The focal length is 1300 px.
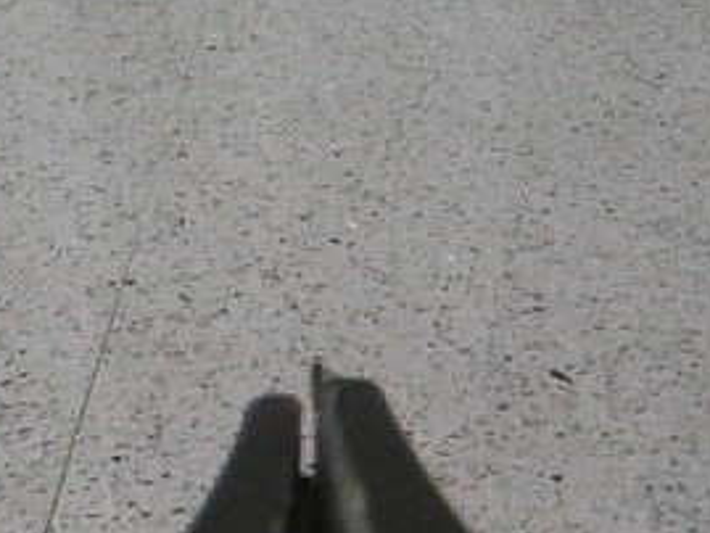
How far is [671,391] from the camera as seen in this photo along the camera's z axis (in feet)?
1.149

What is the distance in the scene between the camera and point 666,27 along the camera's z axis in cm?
48.3

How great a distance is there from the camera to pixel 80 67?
0.452m

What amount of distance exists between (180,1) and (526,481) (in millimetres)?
246

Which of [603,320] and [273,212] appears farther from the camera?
[273,212]

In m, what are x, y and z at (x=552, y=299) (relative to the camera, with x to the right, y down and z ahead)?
(0.056, 0.009, 0.374)

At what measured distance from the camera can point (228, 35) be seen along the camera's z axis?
471 mm

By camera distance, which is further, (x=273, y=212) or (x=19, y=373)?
(x=273, y=212)

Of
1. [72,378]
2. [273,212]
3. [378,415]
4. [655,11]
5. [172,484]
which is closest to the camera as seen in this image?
[378,415]

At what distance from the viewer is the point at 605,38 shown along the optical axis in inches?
18.77

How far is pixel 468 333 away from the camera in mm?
363

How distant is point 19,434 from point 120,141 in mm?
123

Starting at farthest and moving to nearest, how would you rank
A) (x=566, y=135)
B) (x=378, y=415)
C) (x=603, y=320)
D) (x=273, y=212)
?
(x=566, y=135) > (x=273, y=212) > (x=603, y=320) > (x=378, y=415)

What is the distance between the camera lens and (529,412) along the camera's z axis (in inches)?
13.51

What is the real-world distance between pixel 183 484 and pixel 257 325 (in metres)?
0.056

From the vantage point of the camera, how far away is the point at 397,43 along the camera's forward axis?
1.541 ft

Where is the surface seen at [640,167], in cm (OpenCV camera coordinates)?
(9.1, -3.2, 42.0)

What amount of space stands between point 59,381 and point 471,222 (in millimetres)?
132

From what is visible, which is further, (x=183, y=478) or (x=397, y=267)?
(x=397, y=267)

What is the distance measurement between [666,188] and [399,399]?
4.90 inches

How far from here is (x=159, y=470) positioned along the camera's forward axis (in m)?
0.325

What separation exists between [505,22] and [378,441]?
1.305 feet

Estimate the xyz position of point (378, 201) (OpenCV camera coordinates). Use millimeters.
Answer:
(7, -20, 403)
